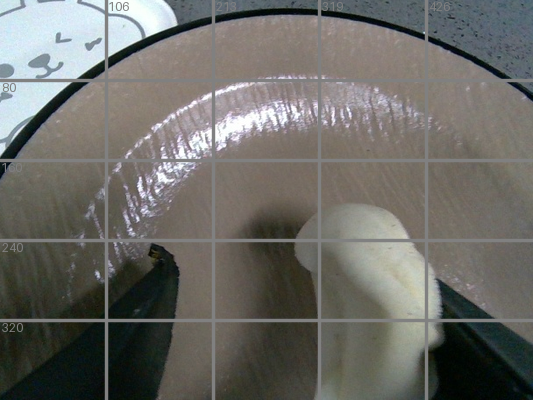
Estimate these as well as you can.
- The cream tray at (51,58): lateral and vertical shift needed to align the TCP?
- 11.6 centimetres left, 4.0 centimetres up
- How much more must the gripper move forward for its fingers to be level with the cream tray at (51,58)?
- About 12.0 centimetres
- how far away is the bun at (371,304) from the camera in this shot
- About 7.6 centimetres
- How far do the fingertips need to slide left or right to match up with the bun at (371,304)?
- 1.7 centimetres right
